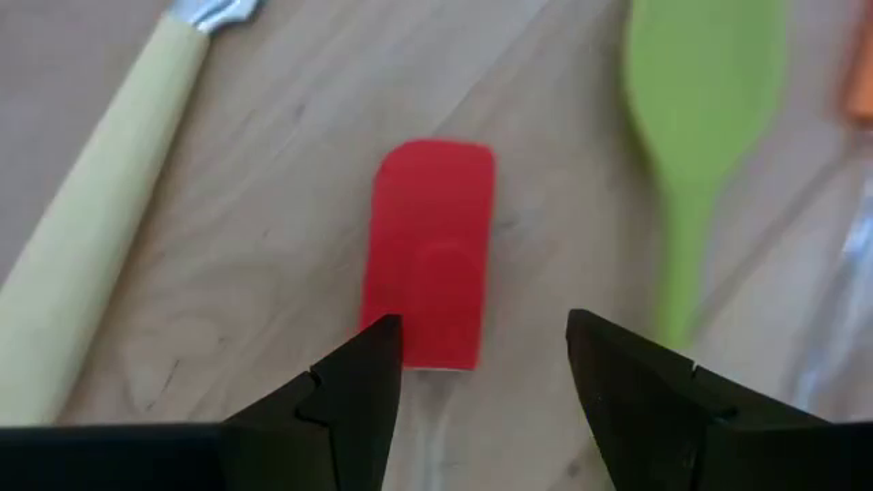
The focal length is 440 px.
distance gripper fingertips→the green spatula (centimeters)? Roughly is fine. 9 cm
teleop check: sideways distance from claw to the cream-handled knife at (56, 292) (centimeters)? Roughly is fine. 10 cm left
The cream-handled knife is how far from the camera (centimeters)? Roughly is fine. 10 cm
